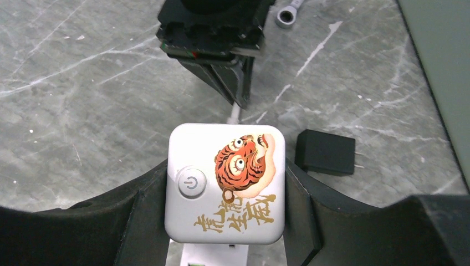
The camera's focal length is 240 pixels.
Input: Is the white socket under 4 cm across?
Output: nope
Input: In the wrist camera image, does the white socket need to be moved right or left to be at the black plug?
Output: right
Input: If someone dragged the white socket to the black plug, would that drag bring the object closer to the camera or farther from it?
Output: farther
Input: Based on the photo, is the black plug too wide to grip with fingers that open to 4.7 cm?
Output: nope
